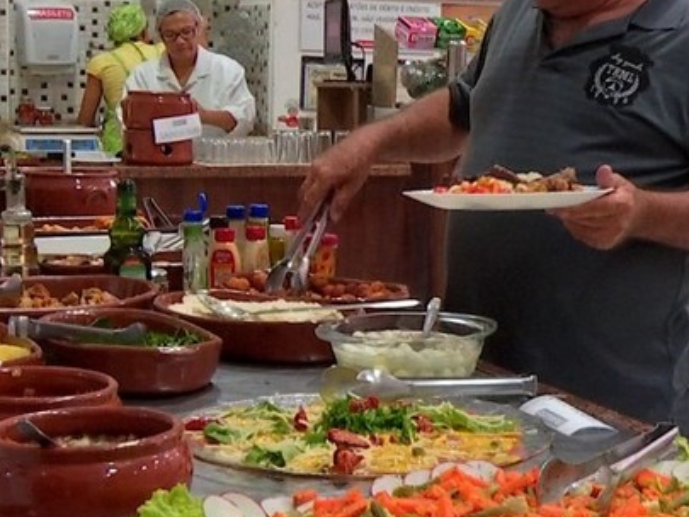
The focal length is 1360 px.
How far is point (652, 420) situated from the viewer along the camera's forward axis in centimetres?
226

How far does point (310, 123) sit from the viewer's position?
6642 mm

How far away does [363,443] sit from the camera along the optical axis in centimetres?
159

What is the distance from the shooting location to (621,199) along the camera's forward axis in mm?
1817

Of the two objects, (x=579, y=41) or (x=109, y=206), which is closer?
(x=579, y=41)

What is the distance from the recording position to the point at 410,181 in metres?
5.34

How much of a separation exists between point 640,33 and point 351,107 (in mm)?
3090

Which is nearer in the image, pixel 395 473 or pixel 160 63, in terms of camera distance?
pixel 395 473

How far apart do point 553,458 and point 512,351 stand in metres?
0.79

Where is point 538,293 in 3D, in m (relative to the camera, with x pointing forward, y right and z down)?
(2.26, 0.33, 0.06)

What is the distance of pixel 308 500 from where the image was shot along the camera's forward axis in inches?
52.5

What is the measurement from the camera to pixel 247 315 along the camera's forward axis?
7.01ft

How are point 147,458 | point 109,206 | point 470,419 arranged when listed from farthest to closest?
point 109,206 → point 470,419 → point 147,458

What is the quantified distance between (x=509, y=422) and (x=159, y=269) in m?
1.14

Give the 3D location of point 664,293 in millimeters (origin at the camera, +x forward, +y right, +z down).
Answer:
(2229, 534, 59)

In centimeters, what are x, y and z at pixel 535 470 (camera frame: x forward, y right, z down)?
(146, 21, 23)

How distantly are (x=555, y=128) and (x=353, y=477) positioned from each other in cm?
102

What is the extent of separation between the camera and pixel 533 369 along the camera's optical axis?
7.41ft

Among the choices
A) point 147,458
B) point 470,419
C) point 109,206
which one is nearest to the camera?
point 147,458

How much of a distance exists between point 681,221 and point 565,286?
0.28 meters

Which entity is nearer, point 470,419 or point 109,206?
point 470,419

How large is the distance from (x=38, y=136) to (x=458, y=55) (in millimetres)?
2453

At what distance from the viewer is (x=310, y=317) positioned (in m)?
2.14
